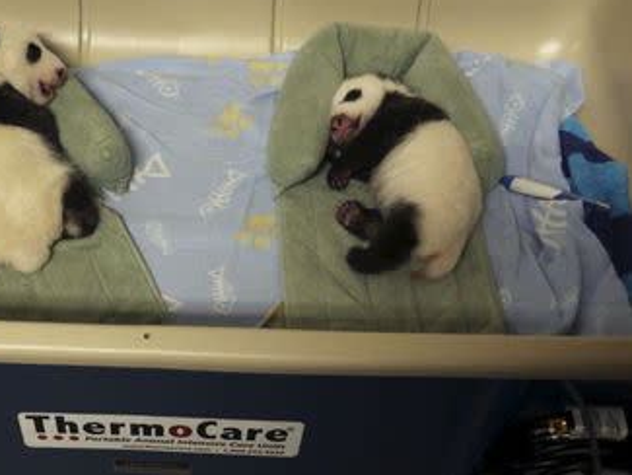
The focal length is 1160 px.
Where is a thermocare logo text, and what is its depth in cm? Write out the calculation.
Location: (162, 435)
Endpoints: (20, 427), (300, 438)
Span in the image = sqrt((300 - 20)**2 + (438 - 427)**2) = 280 px
Physical span ~ 30.9 cm
Distance = focal length * physical span / span in the image = 1160 * 30.9 / 280 = 128.0 cm
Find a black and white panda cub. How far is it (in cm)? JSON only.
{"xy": [0, 160], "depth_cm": 139.3}
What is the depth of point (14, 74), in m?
1.511
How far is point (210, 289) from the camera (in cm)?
148.8
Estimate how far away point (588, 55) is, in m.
1.729
